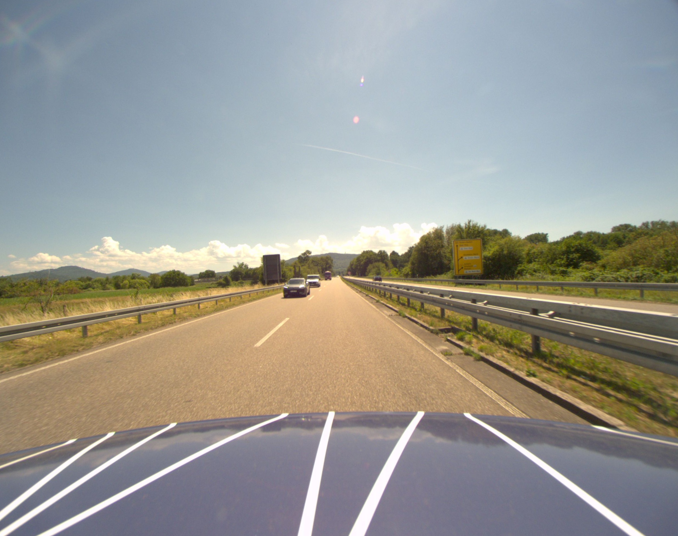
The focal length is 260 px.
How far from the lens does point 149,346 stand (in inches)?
266

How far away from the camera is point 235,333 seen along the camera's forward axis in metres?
8.03

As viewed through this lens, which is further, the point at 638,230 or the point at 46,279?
the point at 638,230

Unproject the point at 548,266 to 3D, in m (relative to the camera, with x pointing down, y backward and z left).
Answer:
(-0.11, -30.81, -23.93)

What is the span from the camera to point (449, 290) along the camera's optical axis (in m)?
26.6

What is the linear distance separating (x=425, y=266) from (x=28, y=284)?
48.0 m

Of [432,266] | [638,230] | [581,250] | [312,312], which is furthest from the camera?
[432,266]

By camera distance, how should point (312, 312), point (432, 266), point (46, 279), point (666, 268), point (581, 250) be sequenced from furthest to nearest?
1. point (432, 266)
2. point (581, 250)
3. point (666, 268)
4. point (46, 279)
5. point (312, 312)

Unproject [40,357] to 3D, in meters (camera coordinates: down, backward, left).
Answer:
(1.98, -5.57, 6.61)

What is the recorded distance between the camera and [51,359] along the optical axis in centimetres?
547

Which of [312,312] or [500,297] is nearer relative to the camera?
[312,312]

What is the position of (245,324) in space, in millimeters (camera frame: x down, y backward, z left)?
(2107, -9587, 3454)

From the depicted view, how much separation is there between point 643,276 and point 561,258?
16342mm

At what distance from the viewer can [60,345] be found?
252 inches

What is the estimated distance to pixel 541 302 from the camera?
46.3 ft

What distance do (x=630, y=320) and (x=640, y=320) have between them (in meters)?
0.23

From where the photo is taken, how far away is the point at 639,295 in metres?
13.5

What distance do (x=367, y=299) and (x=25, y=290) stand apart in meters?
21.8

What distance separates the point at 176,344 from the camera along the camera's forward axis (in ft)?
22.7

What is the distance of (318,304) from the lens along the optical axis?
51.8 ft

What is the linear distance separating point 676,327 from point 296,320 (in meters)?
11.5

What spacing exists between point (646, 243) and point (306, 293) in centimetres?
2638

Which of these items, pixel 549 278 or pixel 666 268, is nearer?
pixel 666 268
